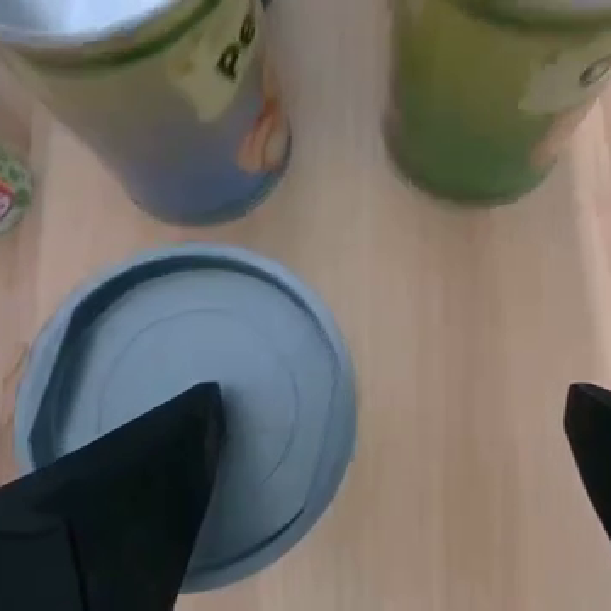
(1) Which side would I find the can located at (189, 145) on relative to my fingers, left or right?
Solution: left
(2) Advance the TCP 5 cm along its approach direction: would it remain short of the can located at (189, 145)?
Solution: yep
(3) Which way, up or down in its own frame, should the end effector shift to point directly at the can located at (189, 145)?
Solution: up
